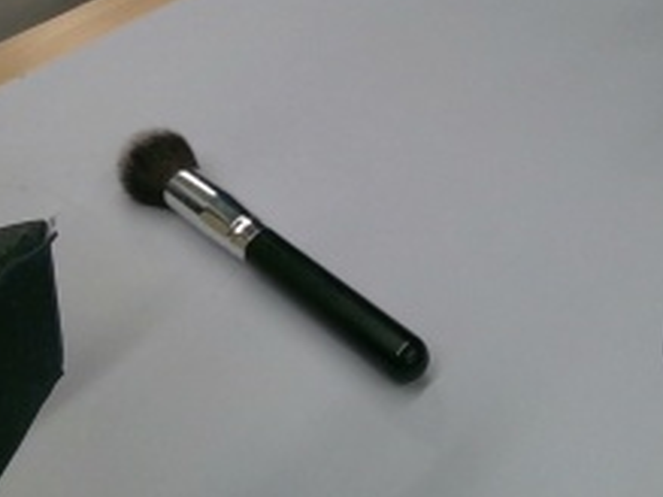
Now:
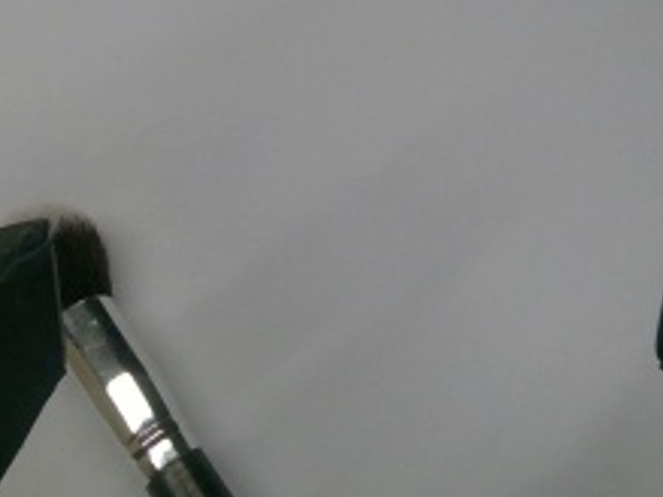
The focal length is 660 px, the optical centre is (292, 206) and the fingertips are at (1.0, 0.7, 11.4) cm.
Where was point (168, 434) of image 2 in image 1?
[246, 218]
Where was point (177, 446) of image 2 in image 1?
[255, 224]
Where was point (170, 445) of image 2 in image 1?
[250, 222]
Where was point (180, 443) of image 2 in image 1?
[256, 222]
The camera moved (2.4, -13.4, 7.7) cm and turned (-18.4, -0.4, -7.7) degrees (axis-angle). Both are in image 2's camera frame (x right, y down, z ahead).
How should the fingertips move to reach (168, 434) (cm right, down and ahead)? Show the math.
Match in image 1: (246, 218)
Lens distortion: small
Without the rotation = (246, 218) rotated by (18.4, 0.4, 7.7) degrees = (262, -6)
Parallax in y = -6 - 434 = -440 px
Pixels from centre = -6 - 206 = -212 px
Depth = (focal length * move down - pixels from centre * move ahead) / parallax = (660 * (-13.4) - (-212) * 7.7) / (-440) = (-8844 - (-1632.4)) / (-440) = -7211.6 / (-440) = 16.4 cm
Right of the camera = (x - centre x) * depth / focal length = (168 - 292) * 16.4 / 660 = -3.1 cm
Down from the camera = (y - centre y) * depth / focal length = (434 - 206) * 16.4 / 660 = 5.7 cm
Offset = (right, down, depth) - fingertips = (-3.1, 5.7, 16.4) - (1.0, 0.7, 11.4) = (-4.1, 5.0, 5.0) cm
Between the fingers? no
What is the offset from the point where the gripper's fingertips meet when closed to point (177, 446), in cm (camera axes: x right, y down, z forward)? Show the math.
Match in image 1: (255, 224)
Lens distortion: small
Without the rotation = (255, 224) rotated by (18.4, 0.4, 7.7) degrees = (271, 2)
Parallax in y = 2 - 446 = -444 px
Pixels from centre = 2 - 206 = -204 px
Depth = (focal length * move down - pixels from centre * move ahead) / parallax = (660 * (-13.4) - (-204) * 7.7) / (-444) = (-8844 - (-1570.8)) / (-444) = -7273.2 / (-444) = 16.4 cm
Right of the camera = (x - centre x) * depth / focal length = (177 - 292) * 16.4 / 660 = -2.9 cm
Down from the camera = (y - centre y) * depth / focal length = (446 - 206) * 16.4 / 660 = 6.0 cm
Offset = (right, down, depth) - fingertips = (-2.9, 6.0, 16.4) - (1.0, 0.7, 11.4) = (-3.9, 5.3, 5.0) cm
Between the fingers? no
